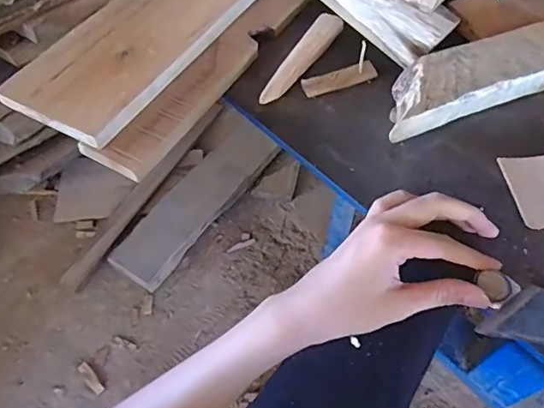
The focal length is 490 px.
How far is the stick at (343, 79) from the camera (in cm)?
44.0
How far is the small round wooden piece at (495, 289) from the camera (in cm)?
33.0
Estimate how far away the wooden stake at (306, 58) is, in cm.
44.4
